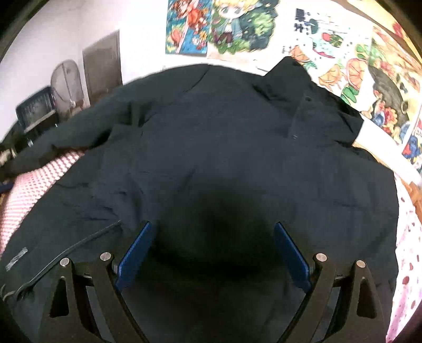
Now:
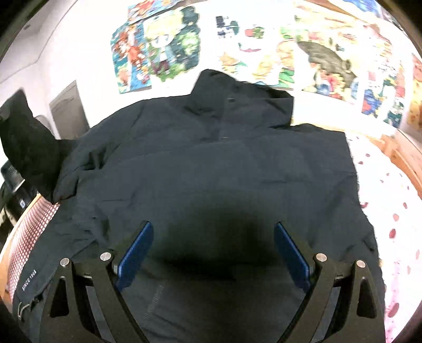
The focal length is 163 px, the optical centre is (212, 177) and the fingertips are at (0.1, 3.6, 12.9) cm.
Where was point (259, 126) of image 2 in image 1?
[327, 136]
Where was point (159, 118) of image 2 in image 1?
[224, 89]
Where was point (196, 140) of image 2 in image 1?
[265, 128]
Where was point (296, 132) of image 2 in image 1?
[357, 156]
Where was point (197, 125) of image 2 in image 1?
[269, 112]
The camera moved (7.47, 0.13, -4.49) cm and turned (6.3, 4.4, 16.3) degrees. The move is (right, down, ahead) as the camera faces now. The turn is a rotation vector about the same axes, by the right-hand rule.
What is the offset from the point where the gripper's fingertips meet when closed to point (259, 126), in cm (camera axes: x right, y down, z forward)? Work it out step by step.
In image 1: (327, 136)
Lens distortion: too large to triangulate
Depth by eye ≈ 30.4 cm
Right of the camera ≈ 9.5 cm
Down from the camera ≈ -10.2 cm
From the fingertips = (right, down, depth) - fingertips = (9.5, -10.2, 30.4) - (0.1, 3.6, 12.9) = (9.4, -13.8, 17.5) cm
Between the fingers? no
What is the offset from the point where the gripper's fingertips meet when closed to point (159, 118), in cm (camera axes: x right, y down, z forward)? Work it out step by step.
In image 1: (224, 89)
Lens distortion: too large to triangulate
Depth by eye ≈ 30.0 cm
Right of the camera ≈ -10.6 cm
Down from the camera ≈ -11.9 cm
From the fingertips = (right, down, depth) - fingertips = (-10.6, -11.9, 30.0) - (0.1, 3.6, 12.9) = (-10.7, -15.5, 17.1) cm
Between the fingers? no
